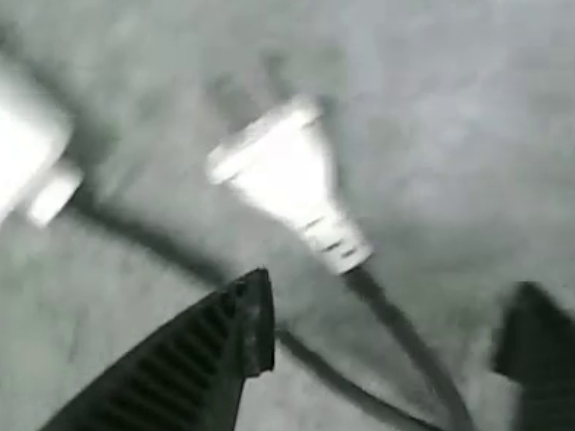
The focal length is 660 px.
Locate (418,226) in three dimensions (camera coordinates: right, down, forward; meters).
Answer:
(0.032, 0.003, 0.162)

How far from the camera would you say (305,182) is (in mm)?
151

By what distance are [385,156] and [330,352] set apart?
54 millimetres

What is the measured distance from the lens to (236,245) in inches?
6.31

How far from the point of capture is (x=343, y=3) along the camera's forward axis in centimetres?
14.2

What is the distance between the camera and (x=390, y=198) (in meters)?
0.159

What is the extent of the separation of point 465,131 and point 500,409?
8.0 centimetres

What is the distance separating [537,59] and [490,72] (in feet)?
0.036

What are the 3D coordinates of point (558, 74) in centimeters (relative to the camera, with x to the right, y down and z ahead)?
(6.2, -3.3, 15.0)

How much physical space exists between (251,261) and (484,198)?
0.059 metres

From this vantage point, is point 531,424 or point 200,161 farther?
point 200,161

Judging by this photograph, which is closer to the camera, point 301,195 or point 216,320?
point 216,320

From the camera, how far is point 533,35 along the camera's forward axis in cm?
14.7

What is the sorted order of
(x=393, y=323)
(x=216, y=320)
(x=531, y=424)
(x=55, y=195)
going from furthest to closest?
(x=393, y=323)
(x=55, y=195)
(x=216, y=320)
(x=531, y=424)

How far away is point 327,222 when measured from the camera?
156mm

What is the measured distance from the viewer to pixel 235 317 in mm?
116

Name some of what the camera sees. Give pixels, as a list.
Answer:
- springy cord [414,356]

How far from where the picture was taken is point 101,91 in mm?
145
